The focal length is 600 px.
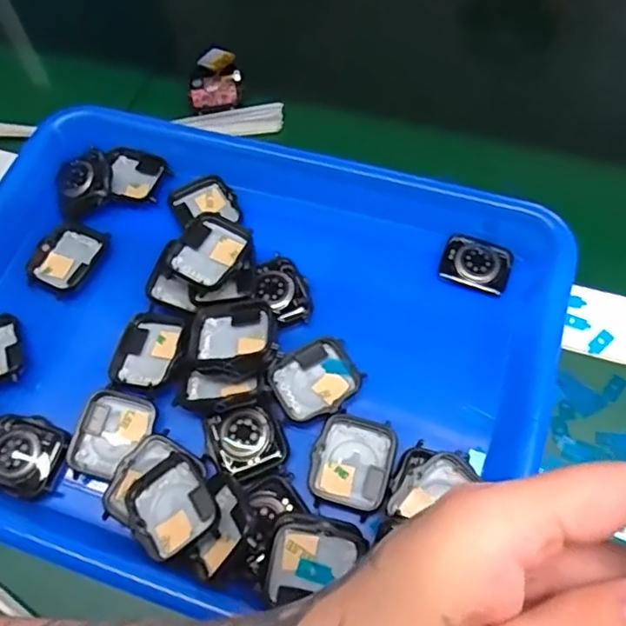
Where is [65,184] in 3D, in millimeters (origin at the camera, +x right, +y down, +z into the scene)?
(-153, -79, 371)

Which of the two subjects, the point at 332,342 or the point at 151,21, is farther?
the point at 151,21

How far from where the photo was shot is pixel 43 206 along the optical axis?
38.2 cm

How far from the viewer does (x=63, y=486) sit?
30.5cm

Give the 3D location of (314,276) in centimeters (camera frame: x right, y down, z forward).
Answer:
(0.1, -2.2, 36.4)

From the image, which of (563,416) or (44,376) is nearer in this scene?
(563,416)

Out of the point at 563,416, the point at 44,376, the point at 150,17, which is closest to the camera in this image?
the point at 563,416

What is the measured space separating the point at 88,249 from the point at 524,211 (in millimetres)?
254

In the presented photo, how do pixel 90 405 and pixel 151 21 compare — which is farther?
pixel 151 21

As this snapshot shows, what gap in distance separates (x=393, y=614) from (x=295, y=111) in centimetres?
215.1

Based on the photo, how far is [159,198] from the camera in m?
0.372

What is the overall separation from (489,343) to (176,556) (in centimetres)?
19.2

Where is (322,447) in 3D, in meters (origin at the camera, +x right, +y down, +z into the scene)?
(0.005, 0.067, 0.297)

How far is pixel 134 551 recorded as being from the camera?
0.275 m

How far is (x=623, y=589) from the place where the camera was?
16.5 cm

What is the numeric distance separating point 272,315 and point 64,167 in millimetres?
179

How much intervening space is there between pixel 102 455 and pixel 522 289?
242 mm

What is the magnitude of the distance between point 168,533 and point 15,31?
84.0cm

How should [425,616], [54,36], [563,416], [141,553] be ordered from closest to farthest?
1. [425,616]
2. [141,553]
3. [563,416]
4. [54,36]

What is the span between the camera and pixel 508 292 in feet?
1.105

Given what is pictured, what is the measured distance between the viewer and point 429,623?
0.150 m

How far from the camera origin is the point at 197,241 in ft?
1.109

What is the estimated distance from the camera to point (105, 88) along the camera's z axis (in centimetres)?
101.6
